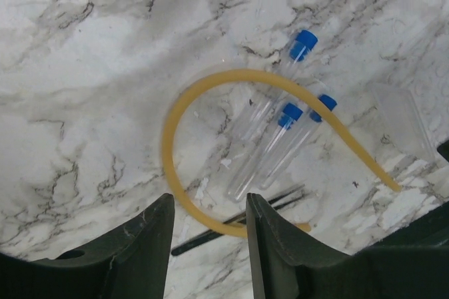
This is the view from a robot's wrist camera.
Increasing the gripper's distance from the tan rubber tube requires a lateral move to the left.
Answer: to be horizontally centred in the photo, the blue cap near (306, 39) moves left.
